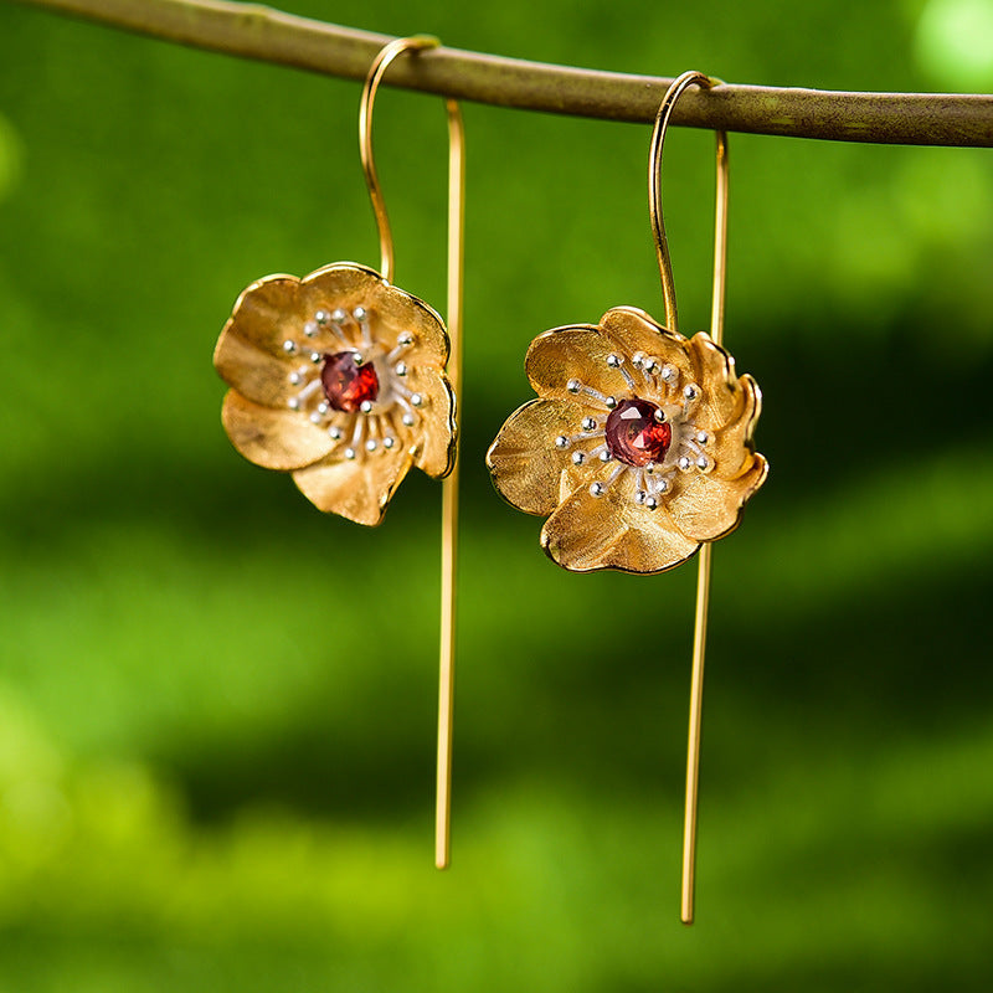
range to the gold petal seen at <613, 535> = 11.3 centimetres
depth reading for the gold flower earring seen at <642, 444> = 11.1 centimetres
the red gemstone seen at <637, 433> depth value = 11.1 centimetres
